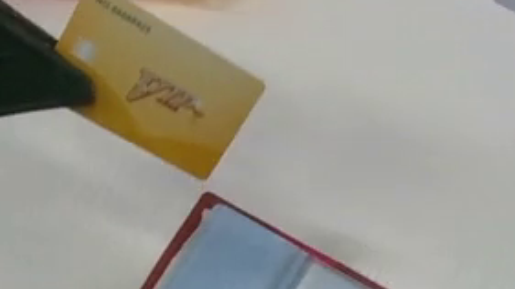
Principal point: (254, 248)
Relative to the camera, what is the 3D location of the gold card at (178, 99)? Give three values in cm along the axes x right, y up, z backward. (-3.2, 6.4, -30.7)
